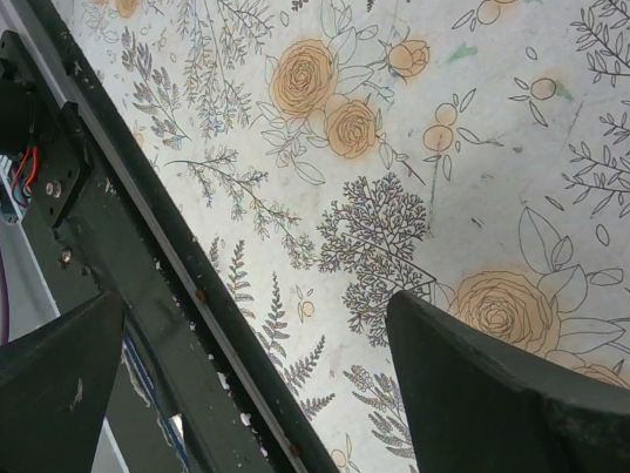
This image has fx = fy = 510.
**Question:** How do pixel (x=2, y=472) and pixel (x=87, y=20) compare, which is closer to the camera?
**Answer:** pixel (x=2, y=472)

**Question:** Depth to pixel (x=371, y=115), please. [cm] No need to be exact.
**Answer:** 24 centimeters

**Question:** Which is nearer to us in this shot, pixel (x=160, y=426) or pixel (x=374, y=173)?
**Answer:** pixel (x=374, y=173)

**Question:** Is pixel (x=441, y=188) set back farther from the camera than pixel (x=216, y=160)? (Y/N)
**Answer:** N

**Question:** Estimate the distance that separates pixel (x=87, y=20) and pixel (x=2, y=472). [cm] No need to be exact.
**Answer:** 39 centimeters

